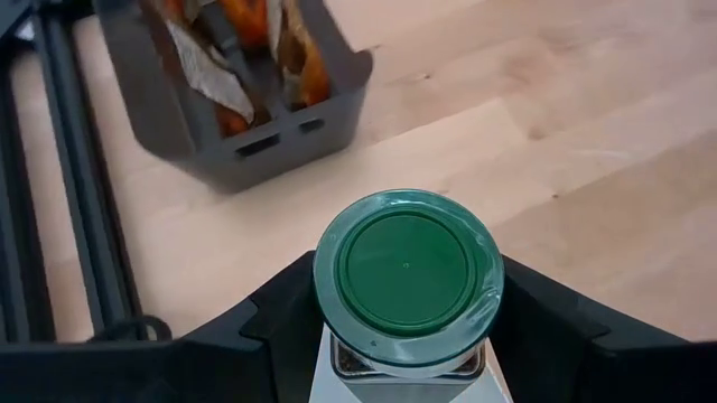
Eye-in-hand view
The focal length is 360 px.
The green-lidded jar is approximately 4.4 cm in width.
